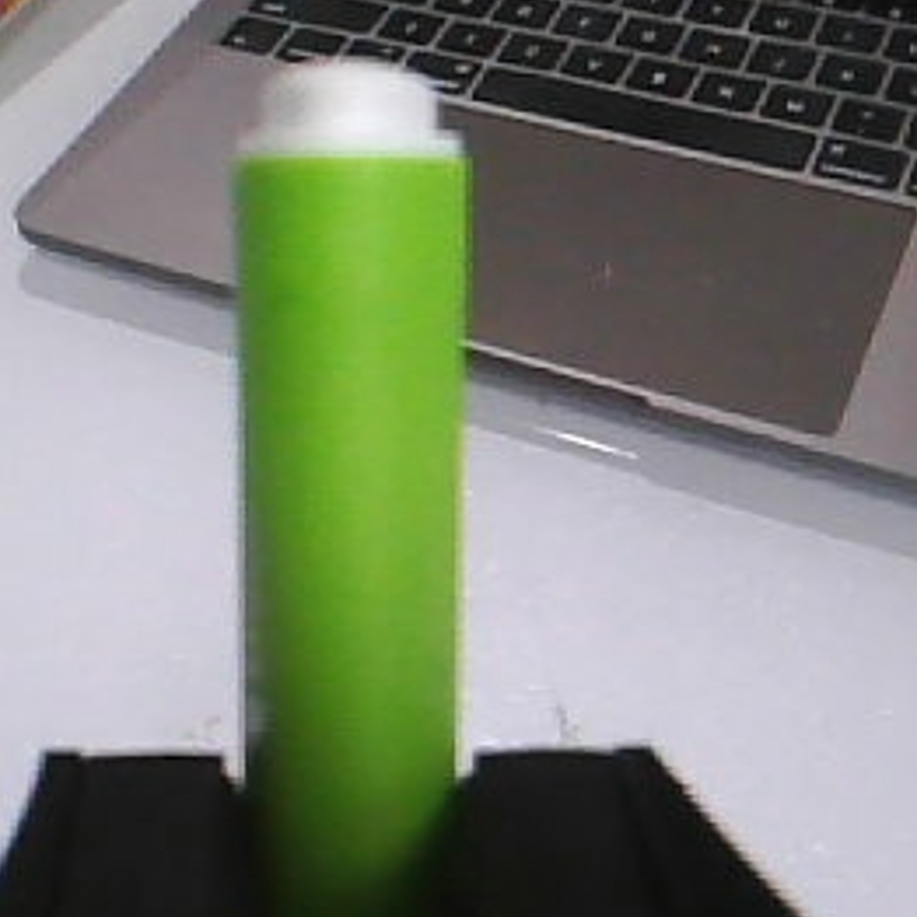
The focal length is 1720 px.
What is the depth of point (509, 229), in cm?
44.0
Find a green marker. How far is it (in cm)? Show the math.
Pixel: (351, 180)
Edges: (250, 680), (456, 680)
Apparent size = 456 − 250 = 206 px
Real size ≈ 1.3 cm
Depth = focal length × real size / apparent size = 1720 × 1.3 / 206 = 10.9 cm
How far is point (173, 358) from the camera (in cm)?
43.0
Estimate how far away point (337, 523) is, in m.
0.105
